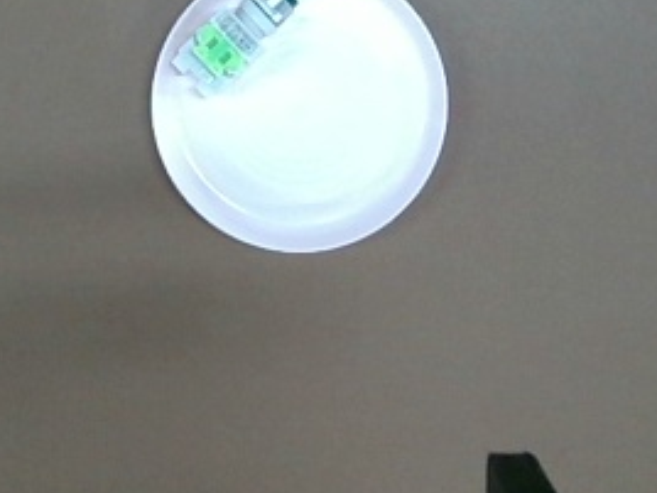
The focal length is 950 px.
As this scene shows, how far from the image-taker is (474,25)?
0.598m

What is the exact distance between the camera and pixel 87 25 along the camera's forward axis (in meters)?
0.588

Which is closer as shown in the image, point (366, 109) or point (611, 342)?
point (366, 109)

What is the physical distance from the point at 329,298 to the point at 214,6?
202 millimetres

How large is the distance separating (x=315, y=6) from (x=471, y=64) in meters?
0.107

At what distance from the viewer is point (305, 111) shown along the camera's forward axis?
23.63 inches

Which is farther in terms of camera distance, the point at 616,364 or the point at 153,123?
the point at 616,364

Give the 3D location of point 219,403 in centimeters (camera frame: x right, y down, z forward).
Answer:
(-7.3, 10.2, 64.1)

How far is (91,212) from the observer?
612 millimetres

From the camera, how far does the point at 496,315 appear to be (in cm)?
63.6

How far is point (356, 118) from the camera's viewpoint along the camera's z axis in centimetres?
60.2

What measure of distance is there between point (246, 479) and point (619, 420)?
9.80 inches

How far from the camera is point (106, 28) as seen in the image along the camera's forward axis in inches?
23.18

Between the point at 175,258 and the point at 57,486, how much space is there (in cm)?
17.5

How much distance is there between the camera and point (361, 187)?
0.611 m

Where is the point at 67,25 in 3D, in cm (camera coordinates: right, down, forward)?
(-16.7, -14.1, 58.7)

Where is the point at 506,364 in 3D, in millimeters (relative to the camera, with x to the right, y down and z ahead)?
(115, 75, 643)

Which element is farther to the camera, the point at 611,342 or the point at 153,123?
the point at 611,342

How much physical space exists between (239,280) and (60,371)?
13.4 cm

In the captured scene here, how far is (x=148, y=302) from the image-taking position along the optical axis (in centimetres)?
62.5

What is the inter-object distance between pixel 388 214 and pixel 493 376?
0.430 ft
